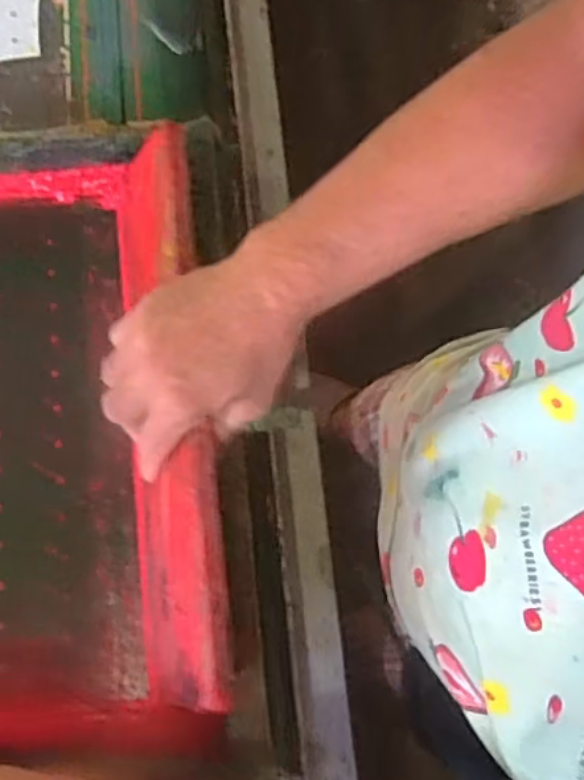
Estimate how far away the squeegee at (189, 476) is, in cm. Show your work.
Endpoints: (156, 125), (193, 710)
Actual size ≈ 42.2 cm
Apparent size = √((193 - 156)² + (710 - 125)²) = 586 px
Focal length ≈ 760 px
Depth = focal length × actual size / apparent size = 760 × 42.2 / 586 = 54.7 cm
